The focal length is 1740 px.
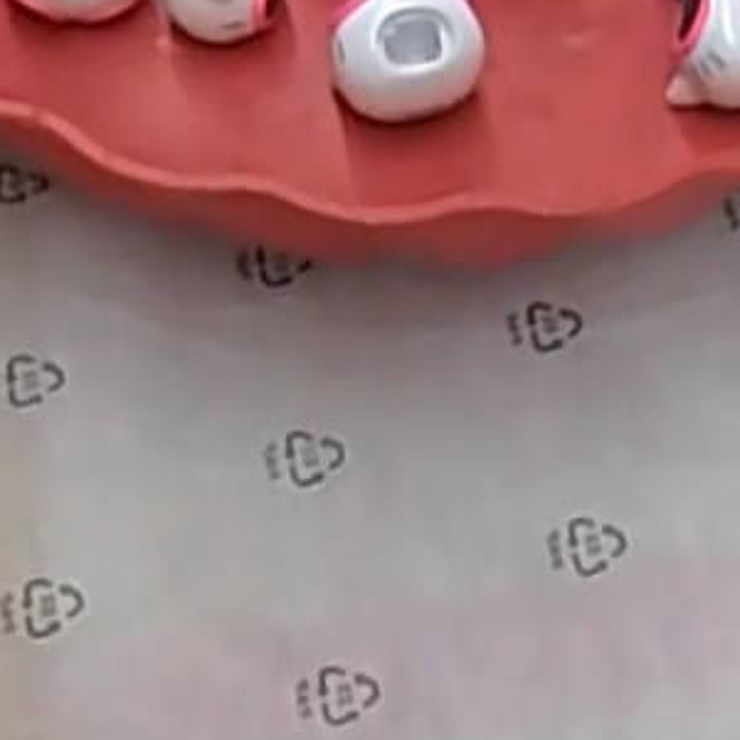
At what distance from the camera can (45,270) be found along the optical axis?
29.1 centimetres

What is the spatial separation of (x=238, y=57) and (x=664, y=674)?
0.443 ft

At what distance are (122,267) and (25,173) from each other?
2.6cm

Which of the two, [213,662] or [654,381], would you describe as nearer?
[213,662]

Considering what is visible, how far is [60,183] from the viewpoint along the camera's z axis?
302 mm

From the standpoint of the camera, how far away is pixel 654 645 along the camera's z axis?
0.265 meters

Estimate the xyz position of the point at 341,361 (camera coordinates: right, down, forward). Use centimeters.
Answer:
(-0.5, -0.1, 28.4)

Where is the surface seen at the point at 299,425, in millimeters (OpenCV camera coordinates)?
(-11, 9, 276)

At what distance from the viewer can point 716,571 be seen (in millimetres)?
271

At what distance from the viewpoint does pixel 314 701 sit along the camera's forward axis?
0.256 meters

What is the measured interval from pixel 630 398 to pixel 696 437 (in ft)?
0.041

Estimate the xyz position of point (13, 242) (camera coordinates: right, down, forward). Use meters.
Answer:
(-0.058, -0.020, 0.294)

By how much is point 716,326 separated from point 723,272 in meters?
0.011

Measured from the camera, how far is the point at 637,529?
273 millimetres

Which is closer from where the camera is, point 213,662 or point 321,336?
point 213,662

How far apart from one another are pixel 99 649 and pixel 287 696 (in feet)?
0.094

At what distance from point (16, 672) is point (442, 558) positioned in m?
0.066

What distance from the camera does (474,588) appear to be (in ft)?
0.879

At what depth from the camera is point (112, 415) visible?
278mm

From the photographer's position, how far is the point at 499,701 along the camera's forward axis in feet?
0.847
